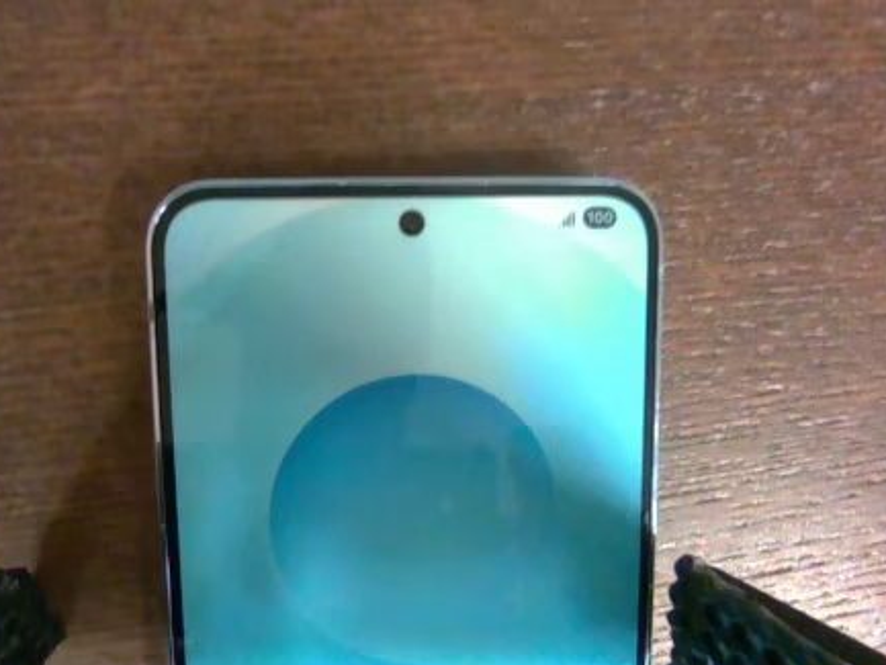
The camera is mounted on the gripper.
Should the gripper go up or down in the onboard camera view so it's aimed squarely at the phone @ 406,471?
Up.
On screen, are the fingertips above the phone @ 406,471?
No.
